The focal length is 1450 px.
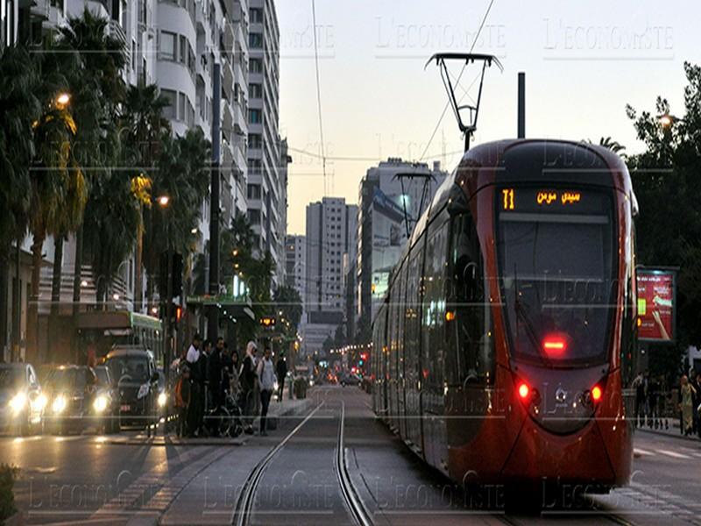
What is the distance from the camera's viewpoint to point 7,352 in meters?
51.0

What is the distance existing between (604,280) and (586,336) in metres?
0.71

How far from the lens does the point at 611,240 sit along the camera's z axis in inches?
625

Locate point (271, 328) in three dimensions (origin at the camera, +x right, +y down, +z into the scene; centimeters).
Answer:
(-329, 271, 5997)

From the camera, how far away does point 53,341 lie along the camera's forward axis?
49.9 m

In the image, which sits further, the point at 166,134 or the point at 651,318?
the point at 166,134

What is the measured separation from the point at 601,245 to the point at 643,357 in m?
32.6

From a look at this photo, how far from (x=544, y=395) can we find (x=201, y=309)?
124 ft

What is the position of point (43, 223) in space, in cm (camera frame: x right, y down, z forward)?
(-911, -116, 4291)

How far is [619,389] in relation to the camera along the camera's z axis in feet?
50.5

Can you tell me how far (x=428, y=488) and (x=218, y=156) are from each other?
993 inches

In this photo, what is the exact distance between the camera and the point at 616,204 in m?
16.1

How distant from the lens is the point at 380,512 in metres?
15.6

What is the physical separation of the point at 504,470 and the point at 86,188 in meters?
31.9

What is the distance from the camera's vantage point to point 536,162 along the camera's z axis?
1628 centimetres

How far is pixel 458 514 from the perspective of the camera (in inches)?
611

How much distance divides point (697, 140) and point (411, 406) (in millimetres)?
44332

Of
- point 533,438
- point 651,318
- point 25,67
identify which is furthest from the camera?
point 651,318

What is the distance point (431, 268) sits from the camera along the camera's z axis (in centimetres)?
1883

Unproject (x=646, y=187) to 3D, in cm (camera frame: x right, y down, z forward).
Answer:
(1368, -351, 6694)

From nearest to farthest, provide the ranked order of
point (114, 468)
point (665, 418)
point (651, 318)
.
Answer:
point (114, 468), point (651, 318), point (665, 418)

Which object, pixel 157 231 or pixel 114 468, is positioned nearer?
pixel 114 468

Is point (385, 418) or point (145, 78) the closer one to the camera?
point (385, 418)
